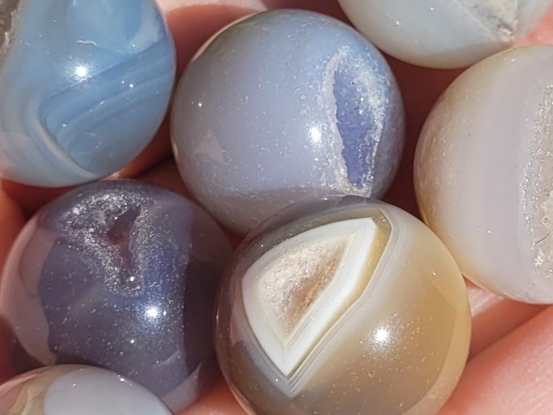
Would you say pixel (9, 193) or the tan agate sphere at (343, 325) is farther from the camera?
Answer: Pixel (9, 193)
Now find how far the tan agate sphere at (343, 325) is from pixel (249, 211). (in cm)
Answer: Roughly 2.1 cm
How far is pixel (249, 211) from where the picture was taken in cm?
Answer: Roughly 15.8 cm
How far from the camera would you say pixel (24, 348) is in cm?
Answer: Roughly 15.4 cm
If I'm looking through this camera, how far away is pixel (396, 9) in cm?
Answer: Roughly 15.9 cm
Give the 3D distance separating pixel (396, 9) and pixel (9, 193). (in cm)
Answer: Roughly 4.8 cm
